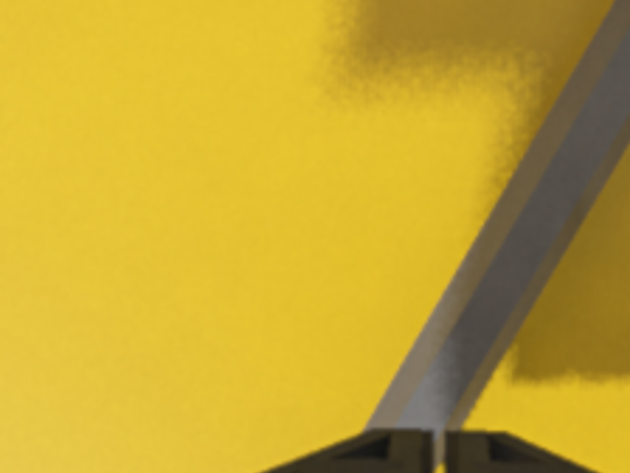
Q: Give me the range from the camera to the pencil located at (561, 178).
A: 12.2 cm.
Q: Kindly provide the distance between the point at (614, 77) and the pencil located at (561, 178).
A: 1.0 cm.
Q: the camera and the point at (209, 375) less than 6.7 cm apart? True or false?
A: False.
